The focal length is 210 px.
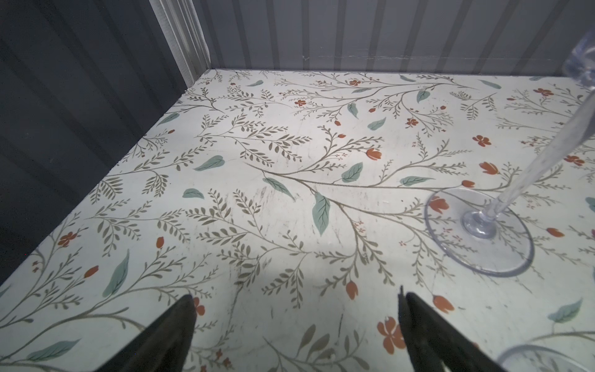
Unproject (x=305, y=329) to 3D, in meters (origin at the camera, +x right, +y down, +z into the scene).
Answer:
(0.005, 0.084, 0.130)

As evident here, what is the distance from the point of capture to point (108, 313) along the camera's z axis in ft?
0.47

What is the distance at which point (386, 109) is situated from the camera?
267mm

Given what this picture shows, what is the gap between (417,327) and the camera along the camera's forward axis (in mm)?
79

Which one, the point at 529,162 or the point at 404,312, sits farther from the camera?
the point at 529,162

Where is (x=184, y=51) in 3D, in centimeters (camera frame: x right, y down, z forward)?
(-20.4, -22.7, 37.5)

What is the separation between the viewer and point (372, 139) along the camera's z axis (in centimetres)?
23.4

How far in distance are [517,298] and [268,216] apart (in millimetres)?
179

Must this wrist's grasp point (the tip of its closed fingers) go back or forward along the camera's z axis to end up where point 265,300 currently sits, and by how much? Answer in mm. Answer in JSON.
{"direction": "forward", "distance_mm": 47}

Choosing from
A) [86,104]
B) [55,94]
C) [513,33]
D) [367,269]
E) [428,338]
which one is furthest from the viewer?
[513,33]

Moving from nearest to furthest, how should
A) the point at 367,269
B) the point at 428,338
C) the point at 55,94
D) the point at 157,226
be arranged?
the point at 428,338 → the point at 367,269 → the point at 157,226 → the point at 55,94

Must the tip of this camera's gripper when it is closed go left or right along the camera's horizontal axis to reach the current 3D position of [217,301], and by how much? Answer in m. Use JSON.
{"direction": "left", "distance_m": 0.054}

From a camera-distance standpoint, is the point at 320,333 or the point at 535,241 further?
the point at 535,241

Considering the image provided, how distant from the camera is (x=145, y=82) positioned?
1.045 ft

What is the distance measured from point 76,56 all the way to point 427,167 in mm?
394

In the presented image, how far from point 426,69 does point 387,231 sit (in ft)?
1.07

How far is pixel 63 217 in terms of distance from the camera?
23.6cm

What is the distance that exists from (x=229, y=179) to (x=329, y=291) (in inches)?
5.33

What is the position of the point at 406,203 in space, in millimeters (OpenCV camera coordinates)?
(94, 14, 180)

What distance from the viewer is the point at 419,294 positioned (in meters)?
0.14

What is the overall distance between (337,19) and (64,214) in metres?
0.44

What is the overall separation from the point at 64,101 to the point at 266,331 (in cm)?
30.6

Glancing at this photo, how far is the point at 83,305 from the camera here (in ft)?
0.48

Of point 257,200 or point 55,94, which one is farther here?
point 55,94

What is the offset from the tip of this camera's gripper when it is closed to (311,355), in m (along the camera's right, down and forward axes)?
(0.009, 0.042, 0.028)

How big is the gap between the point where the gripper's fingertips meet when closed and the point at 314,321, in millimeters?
50

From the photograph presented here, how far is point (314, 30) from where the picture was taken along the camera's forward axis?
1.132 feet
